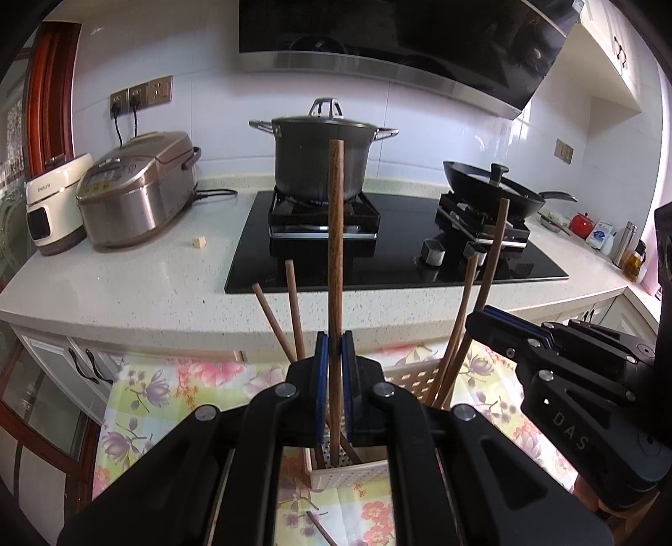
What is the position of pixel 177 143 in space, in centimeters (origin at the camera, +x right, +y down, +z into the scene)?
(-36.0, -30.5, 45.6)

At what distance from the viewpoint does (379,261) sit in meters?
0.450

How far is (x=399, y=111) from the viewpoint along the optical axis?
689 millimetres

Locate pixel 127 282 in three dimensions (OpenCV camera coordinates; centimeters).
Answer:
(-36.0, 1.1, 34.4)

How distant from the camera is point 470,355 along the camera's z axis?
0.409 metres

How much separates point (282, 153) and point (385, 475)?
0.518 metres

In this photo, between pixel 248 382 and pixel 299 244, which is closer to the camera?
pixel 248 382

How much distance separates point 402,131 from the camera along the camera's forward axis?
73.2 centimetres

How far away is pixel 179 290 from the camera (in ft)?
1.134

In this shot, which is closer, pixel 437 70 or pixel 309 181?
pixel 309 181

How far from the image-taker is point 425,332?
0.350m

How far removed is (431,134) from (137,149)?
0.855 m

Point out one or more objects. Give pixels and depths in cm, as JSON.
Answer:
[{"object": "white perforated holder", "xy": [349, 471], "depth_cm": 14.9}, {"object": "speckled counter", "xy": [125, 284], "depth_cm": 33.9}, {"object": "black hob", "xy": [400, 260], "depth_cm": 45.6}, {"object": "floral cloth", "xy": [176, 387], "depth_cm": 30.7}, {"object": "lidded pot", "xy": [320, 156], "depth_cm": 41.6}, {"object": "upright brown chopstick", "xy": [336, 251], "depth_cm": 10.9}]

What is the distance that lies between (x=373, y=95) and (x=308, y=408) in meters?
0.839

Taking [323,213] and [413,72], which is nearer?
[323,213]

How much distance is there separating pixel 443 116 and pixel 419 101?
4.06 inches

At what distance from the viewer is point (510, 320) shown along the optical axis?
12.6cm

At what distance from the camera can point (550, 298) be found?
40.8cm
